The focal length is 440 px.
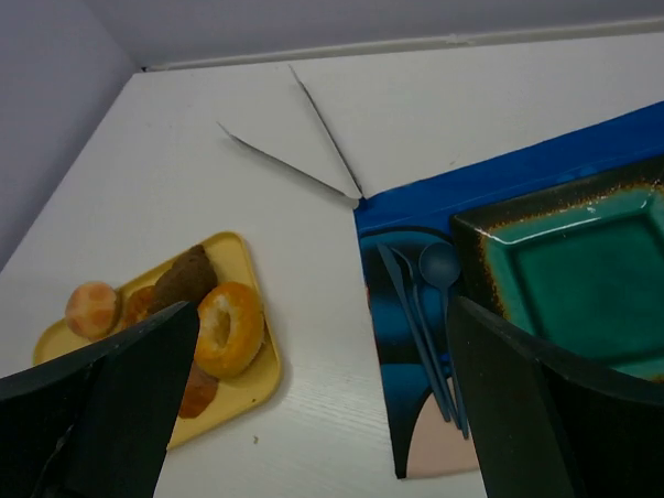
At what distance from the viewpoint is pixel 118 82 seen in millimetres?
846

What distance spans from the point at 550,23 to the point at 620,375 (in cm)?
59.3

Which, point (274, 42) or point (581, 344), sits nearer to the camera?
point (581, 344)

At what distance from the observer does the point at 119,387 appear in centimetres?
9.7

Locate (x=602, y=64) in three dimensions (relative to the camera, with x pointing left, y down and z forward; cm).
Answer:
(-30.6, -20.8, 48.3)

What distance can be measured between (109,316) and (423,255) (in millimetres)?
365

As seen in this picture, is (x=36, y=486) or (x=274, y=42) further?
(x=274, y=42)

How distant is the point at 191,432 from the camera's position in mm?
423

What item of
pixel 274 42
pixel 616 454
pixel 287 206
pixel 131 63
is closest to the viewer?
pixel 616 454

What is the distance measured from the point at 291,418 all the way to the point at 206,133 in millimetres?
454

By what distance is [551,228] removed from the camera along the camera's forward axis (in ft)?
1.28

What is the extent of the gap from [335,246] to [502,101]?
0.853 feet

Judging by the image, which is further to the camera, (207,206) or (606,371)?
(207,206)

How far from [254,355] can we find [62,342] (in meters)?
0.29

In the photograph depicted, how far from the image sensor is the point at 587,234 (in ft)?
1.24

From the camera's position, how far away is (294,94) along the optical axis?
64.7cm

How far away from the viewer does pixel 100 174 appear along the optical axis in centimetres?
71.1

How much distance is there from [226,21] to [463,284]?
585mm

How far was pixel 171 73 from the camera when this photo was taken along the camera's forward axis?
0.80 metres

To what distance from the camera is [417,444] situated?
13.70 inches

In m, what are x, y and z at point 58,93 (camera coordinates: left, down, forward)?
(0.471, -0.269, 0.750)

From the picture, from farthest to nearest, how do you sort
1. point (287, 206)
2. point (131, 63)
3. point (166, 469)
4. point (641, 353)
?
point (131, 63) > point (287, 206) > point (166, 469) > point (641, 353)

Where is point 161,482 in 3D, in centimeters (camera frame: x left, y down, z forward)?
(16.2, 22.1, 41.0)
